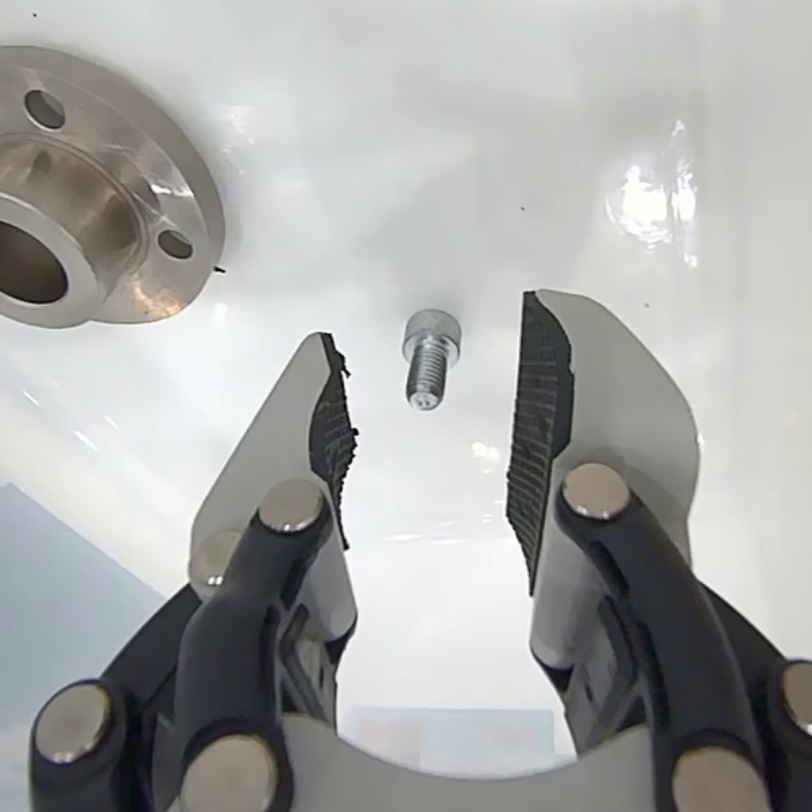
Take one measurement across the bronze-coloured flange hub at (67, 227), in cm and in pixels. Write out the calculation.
True size ≈ 4.7 cm
Edge pixels: (60, 52), (72, 327)
Size in pixels = sqrt((72 - 60)^2 + (327 - 52)^2) = 275 px
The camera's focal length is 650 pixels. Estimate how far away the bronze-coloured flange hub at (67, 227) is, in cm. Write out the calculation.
Depth = focal length * true size / size in pixels = 650 * 4.7 / 275 = 11.1 cm
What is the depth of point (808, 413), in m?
0.15
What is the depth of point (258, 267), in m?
0.14
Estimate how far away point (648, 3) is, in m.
0.09
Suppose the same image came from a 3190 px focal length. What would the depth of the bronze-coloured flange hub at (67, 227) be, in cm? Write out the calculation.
Depth = focal length * true size / size in pixels = 3190 * 4.7 / 275 = 54.5 cm
